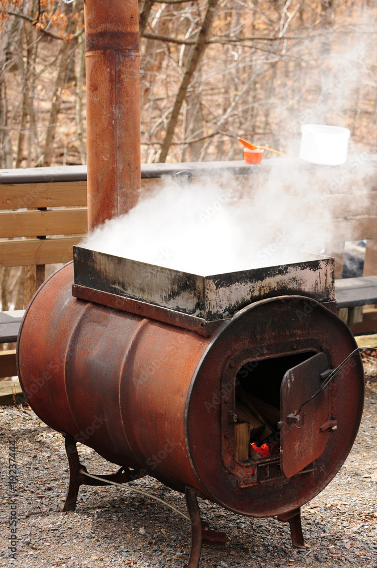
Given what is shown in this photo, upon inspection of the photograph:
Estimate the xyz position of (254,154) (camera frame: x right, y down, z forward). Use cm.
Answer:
(54, -106, 509)

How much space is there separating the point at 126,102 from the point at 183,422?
1694mm

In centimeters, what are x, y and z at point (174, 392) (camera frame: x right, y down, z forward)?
(-5, 40, 231)

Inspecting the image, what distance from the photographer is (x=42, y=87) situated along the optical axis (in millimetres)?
10750

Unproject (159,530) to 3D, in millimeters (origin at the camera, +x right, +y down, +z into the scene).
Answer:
(-138, 1164, 2918)

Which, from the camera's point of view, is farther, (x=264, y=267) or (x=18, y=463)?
(x=18, y=463)

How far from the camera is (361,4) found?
38.5 feet

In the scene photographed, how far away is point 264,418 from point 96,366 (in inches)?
31.9

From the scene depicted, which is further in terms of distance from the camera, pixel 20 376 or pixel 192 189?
pixel 192 189

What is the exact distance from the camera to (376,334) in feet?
18.9

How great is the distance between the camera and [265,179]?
5211mm

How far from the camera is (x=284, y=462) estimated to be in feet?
8.04

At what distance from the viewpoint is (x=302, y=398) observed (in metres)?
2.49

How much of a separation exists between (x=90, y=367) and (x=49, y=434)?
1.54 m

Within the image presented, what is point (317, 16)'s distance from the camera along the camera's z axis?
1099 cm

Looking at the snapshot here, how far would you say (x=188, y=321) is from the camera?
2371 millimetres

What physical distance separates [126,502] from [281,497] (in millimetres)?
972

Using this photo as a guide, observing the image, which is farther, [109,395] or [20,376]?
[20,376]

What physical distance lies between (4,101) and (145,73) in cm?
204

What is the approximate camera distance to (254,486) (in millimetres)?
2490

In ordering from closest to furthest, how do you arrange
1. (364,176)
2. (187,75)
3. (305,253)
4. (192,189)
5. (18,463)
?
(305,253) < (18,463) < (192,189) < (364,176) < (187,75)

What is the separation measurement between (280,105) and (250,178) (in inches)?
257

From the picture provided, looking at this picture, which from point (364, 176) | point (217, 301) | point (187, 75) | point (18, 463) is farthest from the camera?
point (187, 75)
